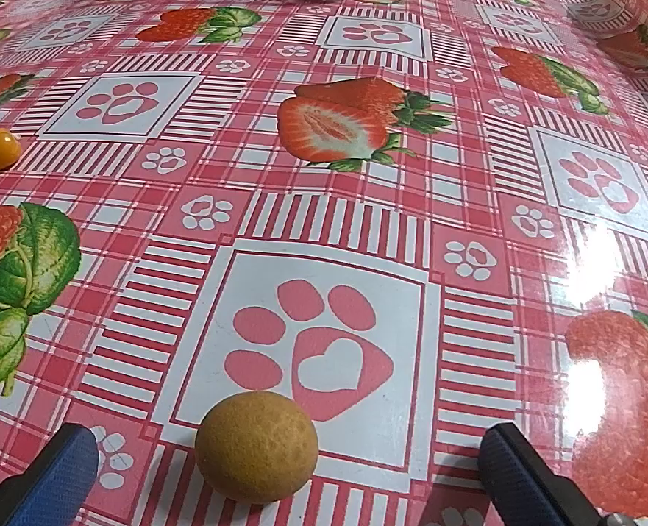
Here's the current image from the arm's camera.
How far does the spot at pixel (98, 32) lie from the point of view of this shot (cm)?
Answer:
Estimated at 29 centimetres.
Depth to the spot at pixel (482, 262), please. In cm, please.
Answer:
Approximately 16 centimetres.
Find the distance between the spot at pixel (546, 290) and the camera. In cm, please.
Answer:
That's 15 centimetres.
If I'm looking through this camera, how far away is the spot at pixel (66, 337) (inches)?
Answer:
That's 5 inches.
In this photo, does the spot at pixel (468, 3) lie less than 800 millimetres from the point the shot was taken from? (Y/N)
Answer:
Y
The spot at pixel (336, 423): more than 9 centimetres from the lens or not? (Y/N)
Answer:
Y
